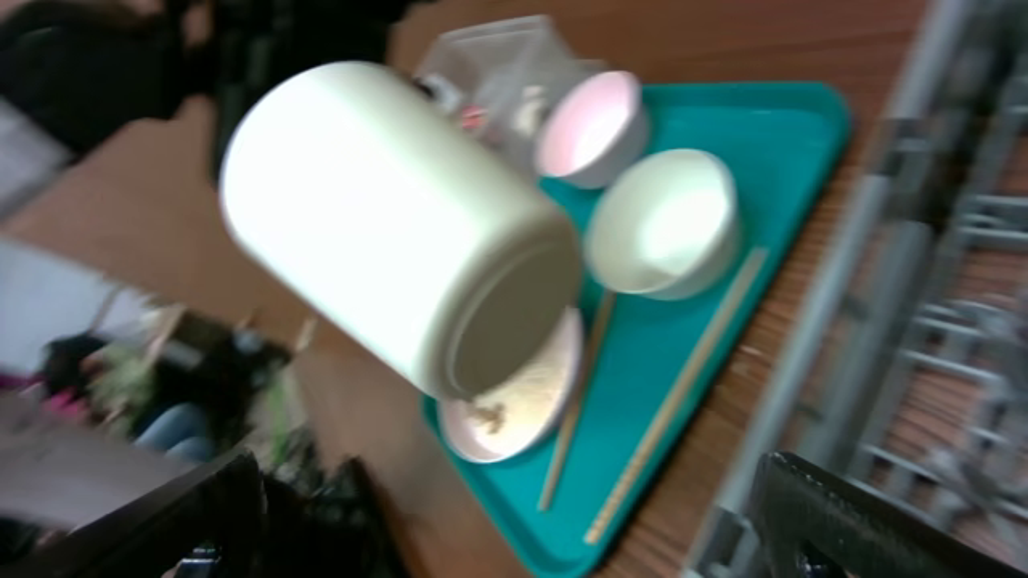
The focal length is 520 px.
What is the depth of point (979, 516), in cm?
22.5
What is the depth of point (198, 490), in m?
0.07
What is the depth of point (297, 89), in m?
0.19
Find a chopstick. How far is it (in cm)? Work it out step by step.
Location: (755, 259)
Endpoints: (590, 543), (762, 248)
Apparent size = √((762 - 590)² + (543 - 248)²) = 341 px
Real size ≈ 23.8 cm
Distance = focal length · real size / apparent size = 520 · 23.8 / 341 = 36.3 cm
